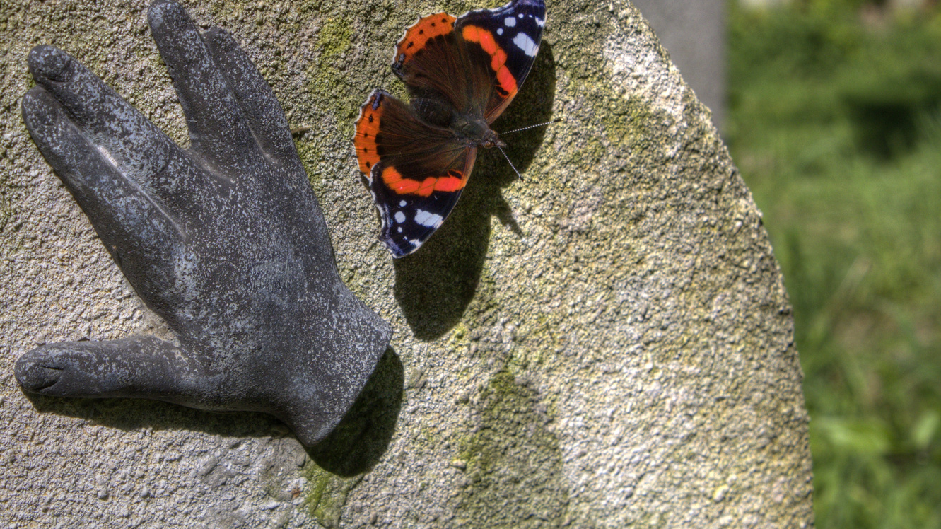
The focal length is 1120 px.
* **true distance the stone hand sculpture at [204, 243] to the red admiral butterfly at [442, 114] (cm):** 5.8
* **the stone hand sculpture at [204, 243] - width (cm):** 7.1
* **camera range to the stone hand sculpture at [204, 243] (cm):** 22.8
